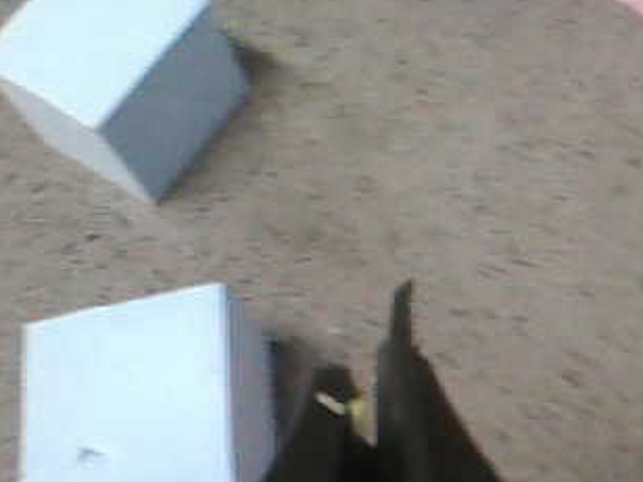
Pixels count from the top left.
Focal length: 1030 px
[INFO] the spot at pixel (38, 113) distance to camera (millimetres): 368
[INFO] depth of the spot at pixel (291, 280) (millimetres): 366
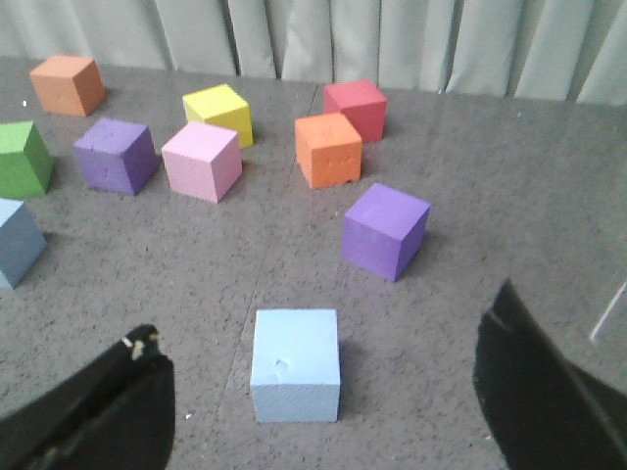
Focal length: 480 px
[INFO] the spot at pixel (404, 338) distance to camera (millimetres): 419
[INFO] depth of the spot at pixel (335, 211) (millimetres): 533
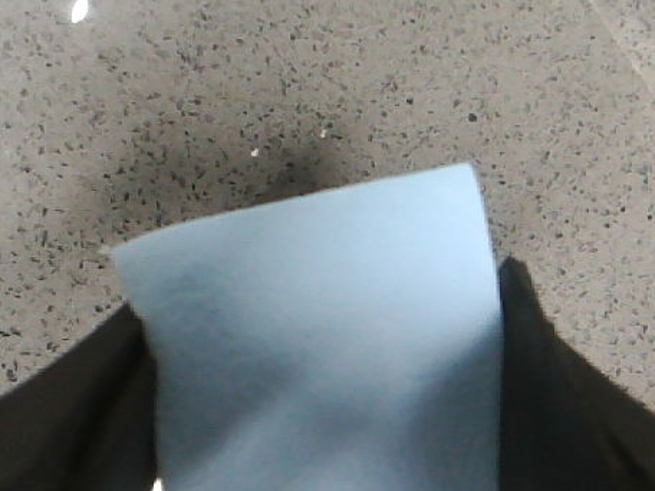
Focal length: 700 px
[INFO] the spot at pixel (438, 71) distance to camera (millimetres): 244
[INFO] depth of the spot at pixel (269, 484) (millimetres): 109
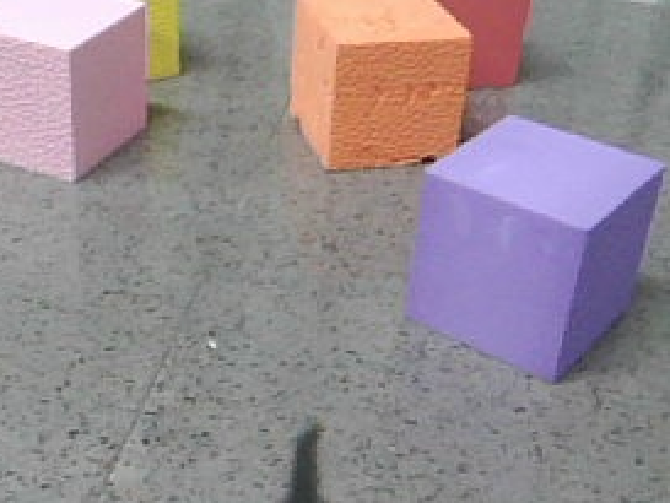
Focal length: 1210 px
[INFO] the spot at pixel (290, 217) distance to camera (millimetres): 491
[INFO] depth of the spot at pixel (84, 371) (millimetres): 394
